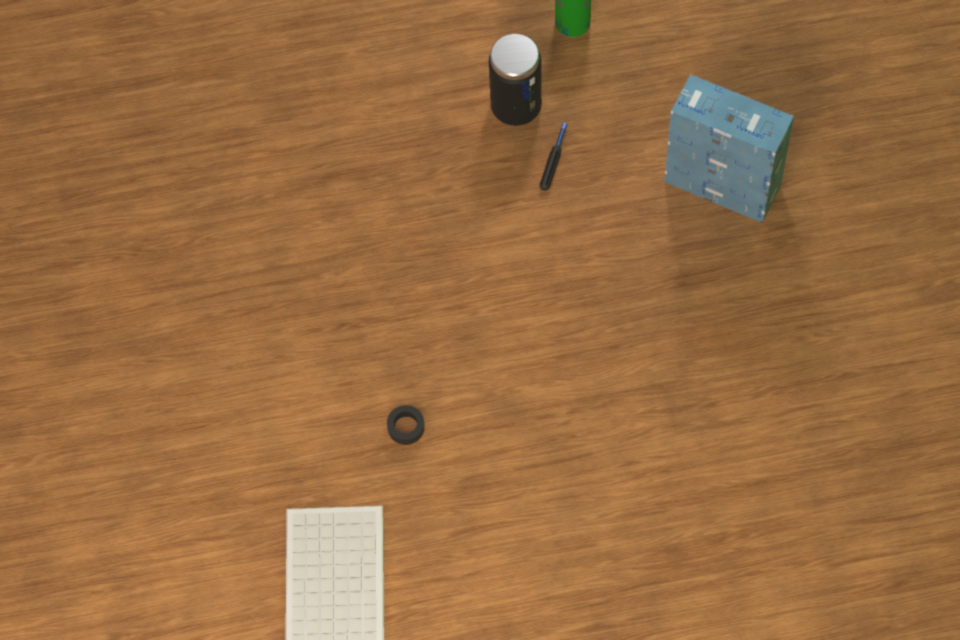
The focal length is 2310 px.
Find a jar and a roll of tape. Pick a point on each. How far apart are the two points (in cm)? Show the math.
Jar: pixel (515, 79), depth: about 324.8 cm
Roll of tape: pixel (401, 414), depth: about 317.2 cm
Difference in the image plane: about 49.5 cm
Depth difference = 324.8 - 317.2 = 7.6 cm
Total distance = sqrt(difference in the image plane^2 + depth difference^2) = sqrt(49.5^2 + 7.6^2) = 50.1 cm
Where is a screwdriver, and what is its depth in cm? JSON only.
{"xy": [552, 161], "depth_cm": 332.6}
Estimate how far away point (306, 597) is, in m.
3.065
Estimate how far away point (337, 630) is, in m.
3.042
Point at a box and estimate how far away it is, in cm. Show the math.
Location: (727, 148)
Edges: (670, 125), (783, 171)
Size in pixels = sqrt((783 - 670)^2 + (171 - 125)^2) = 122 px
Actual size: about 17.6 cm
Depth = focal length * actual size / size in pixels = 2310 * 17.6 / 122 = 333.2 cm
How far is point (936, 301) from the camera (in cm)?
323.3
